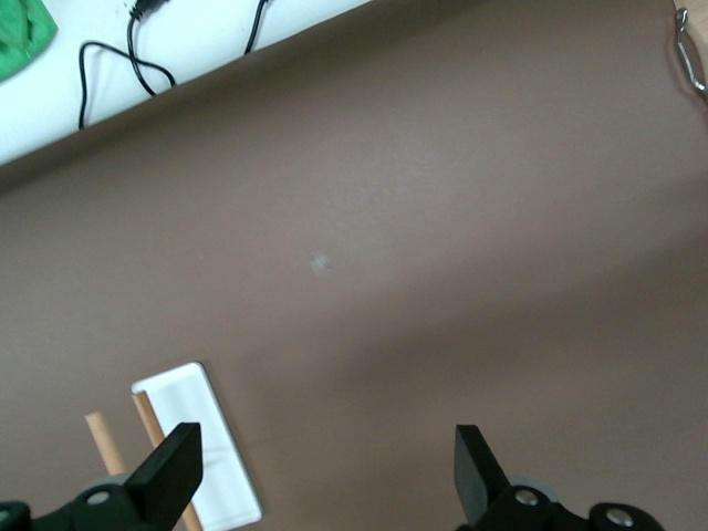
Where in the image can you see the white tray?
[205,437]

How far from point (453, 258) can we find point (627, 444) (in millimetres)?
330

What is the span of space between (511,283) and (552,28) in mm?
313

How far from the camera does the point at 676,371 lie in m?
0.53

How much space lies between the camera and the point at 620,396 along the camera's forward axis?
54.3 cm

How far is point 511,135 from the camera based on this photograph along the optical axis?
1.729 ft

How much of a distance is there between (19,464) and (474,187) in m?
0.76

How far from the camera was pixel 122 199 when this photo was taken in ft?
1.90

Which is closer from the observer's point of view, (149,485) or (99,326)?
(149,485)

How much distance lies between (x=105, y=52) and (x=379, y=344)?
20.95 inches

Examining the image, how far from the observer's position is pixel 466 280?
547 mm

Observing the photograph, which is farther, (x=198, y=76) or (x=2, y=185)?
(x=2, y=185)

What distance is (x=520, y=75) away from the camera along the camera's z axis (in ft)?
1.71

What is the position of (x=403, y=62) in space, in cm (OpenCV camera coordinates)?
(5.7, -25.9, 53.1)

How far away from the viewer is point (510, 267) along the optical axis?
0.54 metres

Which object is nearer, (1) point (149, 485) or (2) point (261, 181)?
(1) point (149, 485)

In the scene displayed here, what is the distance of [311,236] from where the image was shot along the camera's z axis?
56.0cm

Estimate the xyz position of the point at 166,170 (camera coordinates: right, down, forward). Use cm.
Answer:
(-25.5, -13.3, 57.0)
